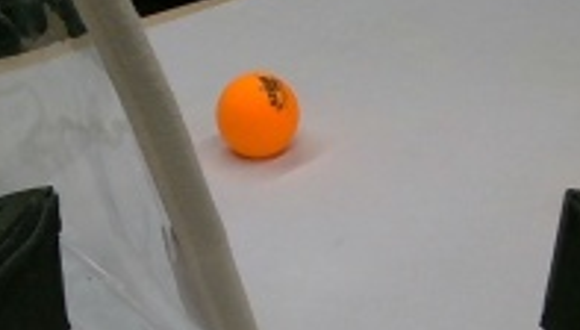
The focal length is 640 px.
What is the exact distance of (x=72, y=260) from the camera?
0.244 metres

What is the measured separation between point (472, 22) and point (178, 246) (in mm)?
400

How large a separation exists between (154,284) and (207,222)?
100 millimetres

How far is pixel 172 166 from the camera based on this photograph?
133mm

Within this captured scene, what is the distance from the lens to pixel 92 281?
23.3 cm

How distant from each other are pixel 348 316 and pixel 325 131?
0.143 m

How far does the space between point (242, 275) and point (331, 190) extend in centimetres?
7.0

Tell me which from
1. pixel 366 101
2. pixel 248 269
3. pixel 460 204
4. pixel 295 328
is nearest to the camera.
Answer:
pixel 295 328

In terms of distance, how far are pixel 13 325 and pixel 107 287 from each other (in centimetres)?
15.7

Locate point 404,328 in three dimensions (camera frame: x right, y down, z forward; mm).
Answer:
(37, 54, 207)

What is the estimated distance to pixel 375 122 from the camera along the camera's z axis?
1.135 ft

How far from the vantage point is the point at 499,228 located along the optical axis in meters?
0.257

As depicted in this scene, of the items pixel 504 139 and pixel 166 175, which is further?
pixel 504 139

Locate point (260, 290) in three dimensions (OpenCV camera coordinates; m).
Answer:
(-0.011, 0.045, 0.226)

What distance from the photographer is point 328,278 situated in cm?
23.2

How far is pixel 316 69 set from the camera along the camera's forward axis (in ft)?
1.374

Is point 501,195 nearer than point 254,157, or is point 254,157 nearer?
point 501,195

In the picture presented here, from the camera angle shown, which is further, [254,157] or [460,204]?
[254,157]

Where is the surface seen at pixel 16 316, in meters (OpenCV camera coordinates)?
(-0.036, 0.020, 0.080)

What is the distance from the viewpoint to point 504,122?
34.1 cm

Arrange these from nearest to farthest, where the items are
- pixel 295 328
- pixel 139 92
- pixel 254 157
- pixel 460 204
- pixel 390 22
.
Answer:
pixel 139 92
pixel 295 328
pixel 460 204
pixel 254 157
pixel 390 22

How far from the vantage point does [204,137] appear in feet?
1.102

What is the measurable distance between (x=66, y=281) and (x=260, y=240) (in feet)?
0.250
